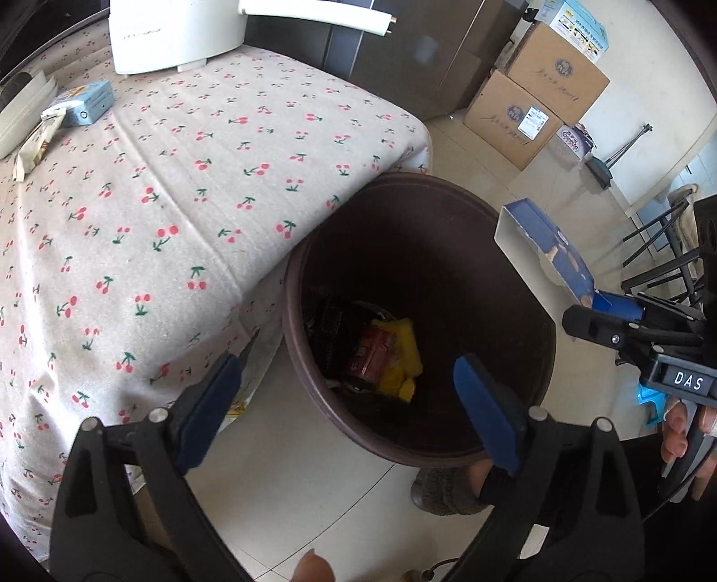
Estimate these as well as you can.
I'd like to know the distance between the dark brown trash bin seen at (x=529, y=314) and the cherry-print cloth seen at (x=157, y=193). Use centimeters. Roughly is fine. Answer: ~35 cm.
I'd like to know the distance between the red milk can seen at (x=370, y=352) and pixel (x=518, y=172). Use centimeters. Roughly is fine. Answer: ~98 cm.
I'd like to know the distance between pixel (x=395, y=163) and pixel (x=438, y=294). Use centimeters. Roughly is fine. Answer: ~21 cm.
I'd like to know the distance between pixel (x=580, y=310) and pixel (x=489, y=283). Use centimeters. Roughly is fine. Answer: ~19 cm.
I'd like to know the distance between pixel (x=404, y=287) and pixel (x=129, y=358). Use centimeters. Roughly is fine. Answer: ~36 cm.
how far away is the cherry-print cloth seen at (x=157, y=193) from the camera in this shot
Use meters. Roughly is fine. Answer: ~0.14 m.
